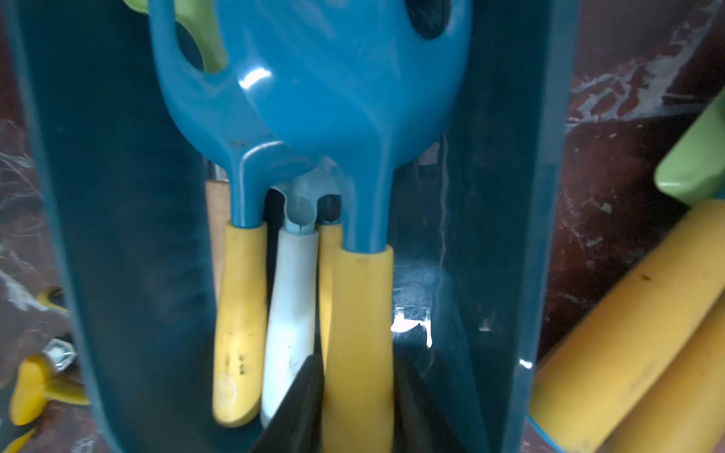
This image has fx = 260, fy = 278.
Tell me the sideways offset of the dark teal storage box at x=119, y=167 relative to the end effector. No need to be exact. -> Close to 4 inches to the left.
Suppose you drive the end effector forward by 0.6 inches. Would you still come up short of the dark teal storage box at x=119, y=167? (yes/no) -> yes
